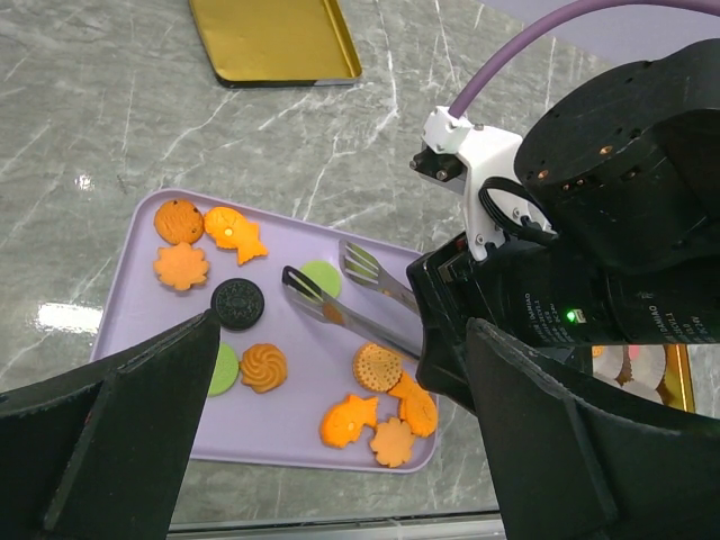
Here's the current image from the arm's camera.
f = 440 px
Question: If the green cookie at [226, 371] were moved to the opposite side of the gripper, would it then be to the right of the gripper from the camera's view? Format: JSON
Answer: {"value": "yes"}

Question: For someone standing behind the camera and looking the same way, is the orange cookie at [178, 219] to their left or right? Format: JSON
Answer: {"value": "left"}

